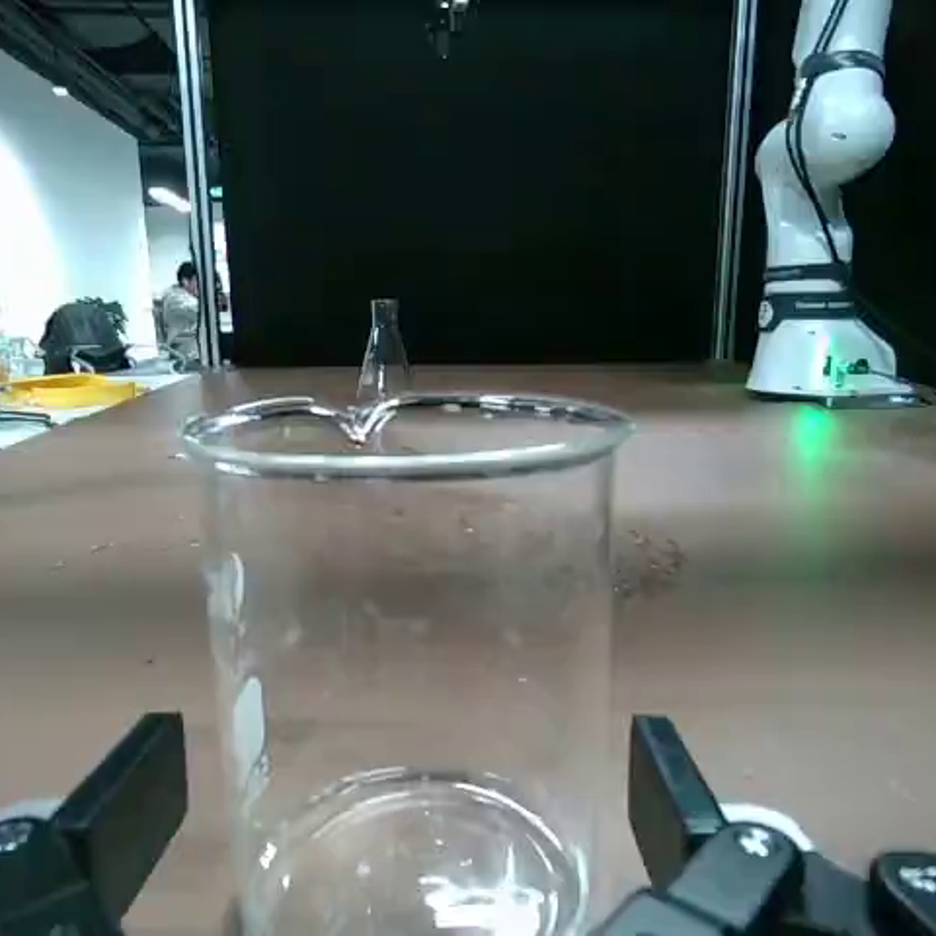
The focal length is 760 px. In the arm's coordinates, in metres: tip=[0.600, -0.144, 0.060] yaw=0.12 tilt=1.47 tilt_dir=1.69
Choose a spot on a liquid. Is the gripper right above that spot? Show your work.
Liquid: pixel (402, 853)
Where the gripper would land: (419, 868)
Offset right in the image ~ -0.004 m
Offset up in the image ~ 0.002 m
Image right, in the arm's axes = (cos(yaw), sin(yaw)) = (cos(0.12), sin(0.12)) = (0.993, 0.120)
Image up, in the arm's axes = (-sin(yaw), cos(yaw)) = (-0.120, 0.993)
Move = offset right * image right + offset up * image up = -0.004 * (0.993, 0.120) + 0.002 * (-0.120, 0.993) = (-0.004, 0.002) m
Target = tip + move = (0.600, -0.144) + (-0.004, 0.002) = (0.596, -0.142) m
Length of the move = sqrt((-0.004)**2 + 0.002**2) = 0.004 m
Lined up (within 0.02 m)? 0.004 < 0.02, so yes
